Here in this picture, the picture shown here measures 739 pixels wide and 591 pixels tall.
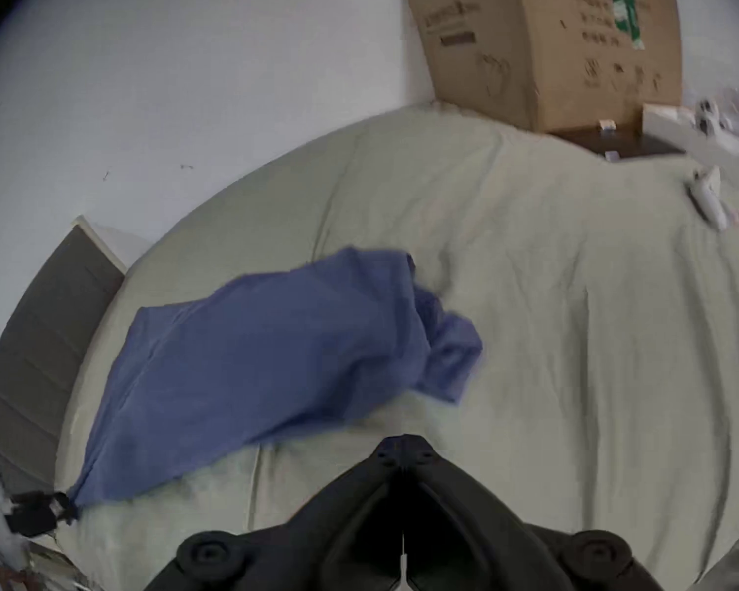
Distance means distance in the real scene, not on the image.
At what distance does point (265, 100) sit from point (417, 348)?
99.9 cm

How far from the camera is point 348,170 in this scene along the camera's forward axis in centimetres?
50.6

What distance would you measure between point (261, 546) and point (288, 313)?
21.6 centimetres

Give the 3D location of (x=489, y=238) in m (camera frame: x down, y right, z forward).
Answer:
(-0.058, 0.115, 0.253)

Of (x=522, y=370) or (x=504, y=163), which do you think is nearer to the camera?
(x=522, y=370)

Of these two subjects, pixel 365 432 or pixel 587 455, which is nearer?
pixel 587 455

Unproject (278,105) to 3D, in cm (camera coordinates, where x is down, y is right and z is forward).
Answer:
(-65.2, -32.2, 79.6)

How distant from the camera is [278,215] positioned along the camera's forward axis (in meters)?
0.476

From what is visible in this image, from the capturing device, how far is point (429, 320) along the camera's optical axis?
0.203 m

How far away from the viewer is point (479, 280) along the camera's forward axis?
0.730 feet

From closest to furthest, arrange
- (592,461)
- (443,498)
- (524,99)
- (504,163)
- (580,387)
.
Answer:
(443,498), (592,461), (580,387), (504,163), (524,99)

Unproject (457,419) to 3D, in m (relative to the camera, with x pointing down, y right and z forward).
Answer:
(0.076, 0.053, 0.155)

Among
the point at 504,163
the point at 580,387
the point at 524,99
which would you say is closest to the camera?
the point at 580,387

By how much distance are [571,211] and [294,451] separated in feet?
1.138

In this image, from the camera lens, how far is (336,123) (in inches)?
34.64

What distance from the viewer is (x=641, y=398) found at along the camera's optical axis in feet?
0.360

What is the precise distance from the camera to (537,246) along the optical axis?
0.736 ft

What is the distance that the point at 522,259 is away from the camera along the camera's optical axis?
0.221 m

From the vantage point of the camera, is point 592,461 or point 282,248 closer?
point 592,461

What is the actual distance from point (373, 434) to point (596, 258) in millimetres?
237

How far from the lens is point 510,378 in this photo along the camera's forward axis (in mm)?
159

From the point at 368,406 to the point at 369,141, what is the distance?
2.032 ft

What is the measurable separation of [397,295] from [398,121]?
2.237ft
